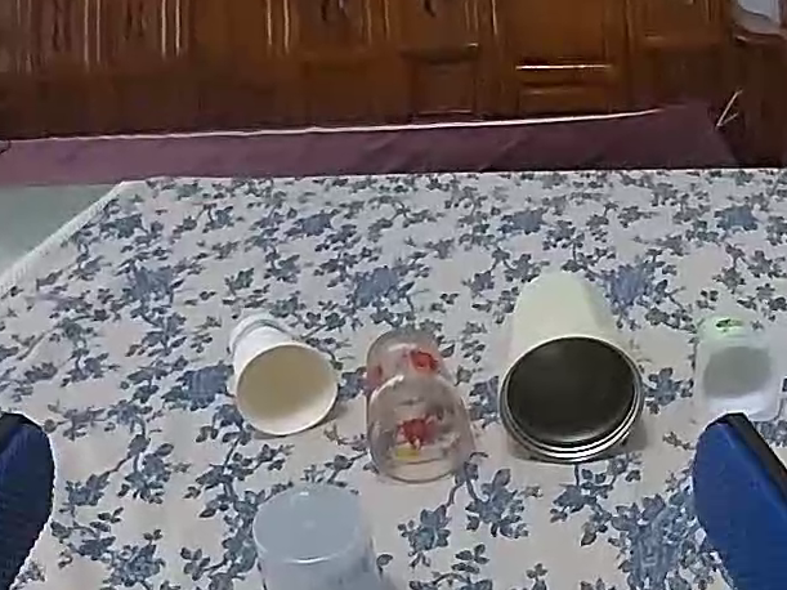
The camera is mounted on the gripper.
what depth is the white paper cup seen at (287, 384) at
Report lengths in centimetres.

The white paper cup seen at (287, 384) sits 53.8 centimetres from the camera.

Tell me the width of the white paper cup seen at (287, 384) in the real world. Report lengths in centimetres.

The white paper cup seen at (287, 384) is roughly 8.1 centimetres across.

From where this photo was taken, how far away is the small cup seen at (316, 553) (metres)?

The small cup seen at (316, 553) appears at a camera distance of 0.332 metres.

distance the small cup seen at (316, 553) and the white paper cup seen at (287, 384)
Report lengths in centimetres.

The Euclidean distance from the small cup seen at (316, 553) to the white paper cup seen at (287, 384) measures 21.1 centimetres.

